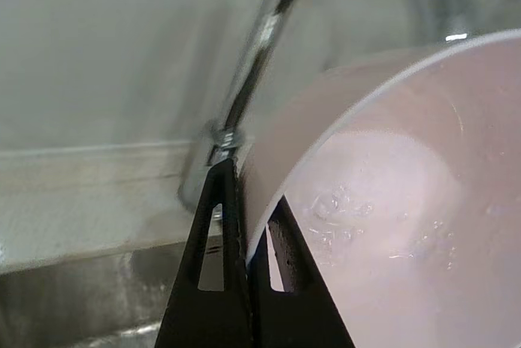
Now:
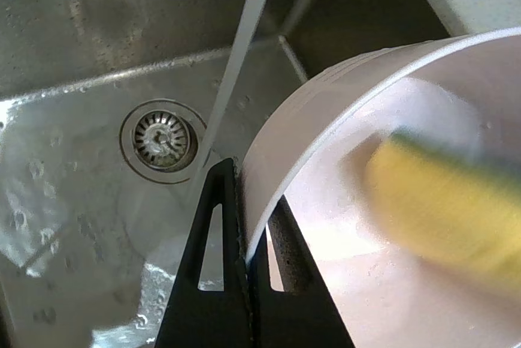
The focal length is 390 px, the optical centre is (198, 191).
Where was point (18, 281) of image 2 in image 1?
out of view
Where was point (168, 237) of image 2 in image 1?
out of view
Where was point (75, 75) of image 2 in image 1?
[142, 319]
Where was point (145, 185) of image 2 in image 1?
out of view
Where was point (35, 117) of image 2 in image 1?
out of view
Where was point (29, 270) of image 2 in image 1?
out of view
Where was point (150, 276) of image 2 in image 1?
out of view
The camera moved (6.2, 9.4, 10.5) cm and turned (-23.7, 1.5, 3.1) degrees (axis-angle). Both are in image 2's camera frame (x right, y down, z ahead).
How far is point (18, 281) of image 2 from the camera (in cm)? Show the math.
Same point in image 1: out of view, so can't triangulate
Depth by eye: about 42.5 cm
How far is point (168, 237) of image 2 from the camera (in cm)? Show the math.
Same point in image 1: out of view, so can't triangulate
Depth by eye: about 47.2 cm
